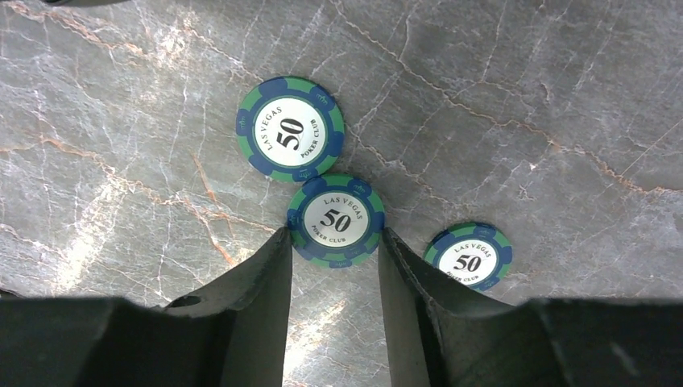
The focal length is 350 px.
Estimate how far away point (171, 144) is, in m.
0.133
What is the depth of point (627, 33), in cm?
11.6
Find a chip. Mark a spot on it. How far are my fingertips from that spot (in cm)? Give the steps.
Where the fingertips would meet: pixel (336, 234), depth: about 15.0 cm
Chip: pixel (290, 120), depth: about 12.6 cm
Ahead = object depth - fingertip depth = 12.6 - 15.0 = -2.4 cm
Right of the fingertips: about -1.6 cm
Down from the fingertips: about -4.4 cm
Distance = sqrt(ahead^2 + right^2 + down^2) = sqrt((-2.4)^2 + (-1.6)^2 + (-4.4)^2) = 5.3 cm
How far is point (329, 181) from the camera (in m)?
0.136
